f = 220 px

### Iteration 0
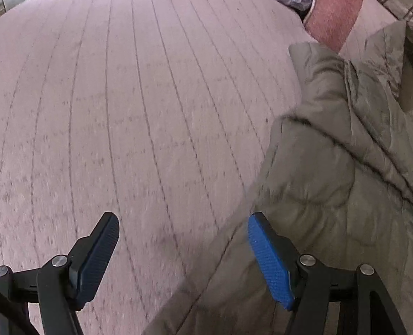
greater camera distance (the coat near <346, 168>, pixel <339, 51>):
pixel <339, 51>
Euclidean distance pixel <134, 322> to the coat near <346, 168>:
9 inches

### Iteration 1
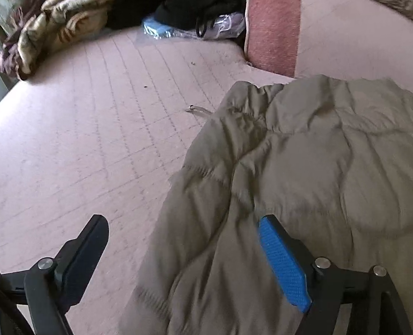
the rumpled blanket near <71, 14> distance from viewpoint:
15 inches

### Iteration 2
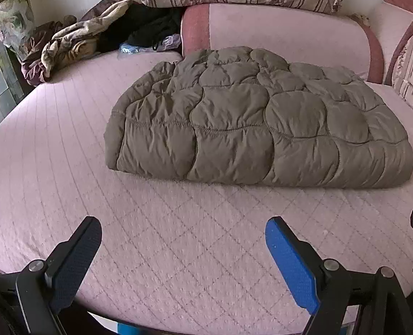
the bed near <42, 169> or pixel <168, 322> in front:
pixel <168, 322>
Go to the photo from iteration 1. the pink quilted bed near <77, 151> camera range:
10 inches
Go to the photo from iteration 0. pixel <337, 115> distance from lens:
8 inches
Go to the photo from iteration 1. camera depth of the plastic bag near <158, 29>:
16 inches
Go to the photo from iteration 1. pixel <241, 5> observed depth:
16 inches
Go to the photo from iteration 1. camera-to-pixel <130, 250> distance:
8 inches
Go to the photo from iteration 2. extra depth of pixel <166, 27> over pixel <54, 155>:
14 inches
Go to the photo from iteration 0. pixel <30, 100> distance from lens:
6 inches
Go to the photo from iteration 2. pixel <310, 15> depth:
24 inches
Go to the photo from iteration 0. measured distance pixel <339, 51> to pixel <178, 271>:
24 inches
